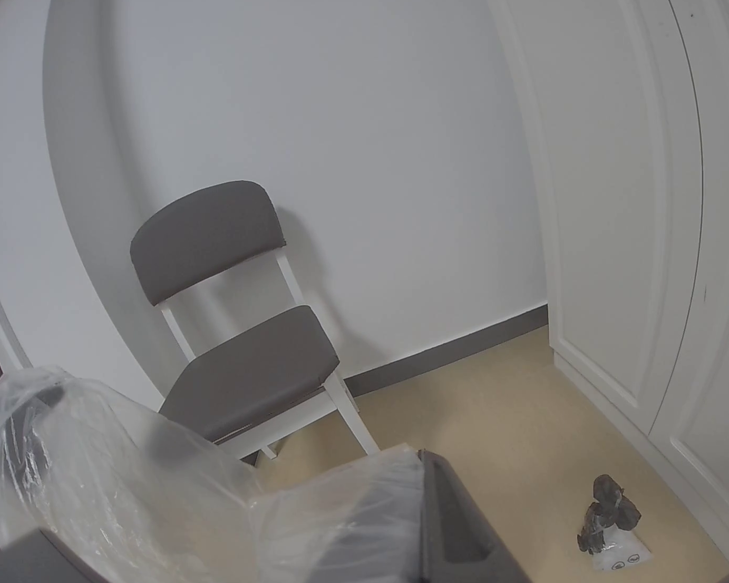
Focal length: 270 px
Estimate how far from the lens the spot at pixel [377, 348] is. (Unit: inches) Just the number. 36.0
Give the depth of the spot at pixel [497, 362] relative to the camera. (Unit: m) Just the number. 0.841
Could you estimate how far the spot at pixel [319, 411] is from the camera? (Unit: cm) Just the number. 42.8
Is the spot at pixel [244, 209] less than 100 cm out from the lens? yes
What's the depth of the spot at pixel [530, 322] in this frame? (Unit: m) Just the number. 0.898
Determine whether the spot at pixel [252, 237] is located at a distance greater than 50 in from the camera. no
